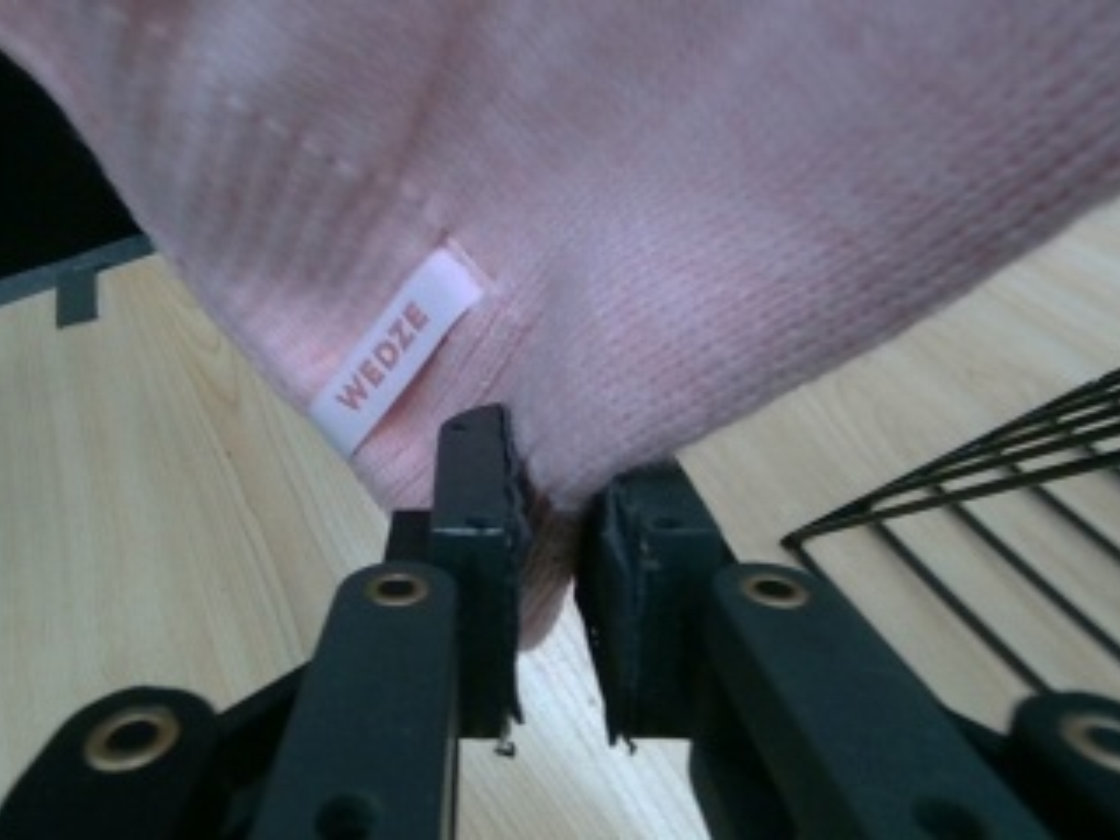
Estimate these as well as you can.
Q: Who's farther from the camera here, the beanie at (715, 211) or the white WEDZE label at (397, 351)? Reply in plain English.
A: Between the beanie at (715, 211) and the white WEDZE label at (397, 351), the object deeper in the scene is the white WEDZE label.
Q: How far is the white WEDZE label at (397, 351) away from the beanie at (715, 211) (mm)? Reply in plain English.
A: The real-world distance between the white WEDZE label at (397, 351) and the beanie at (715, 211) is approximately 69 mm.
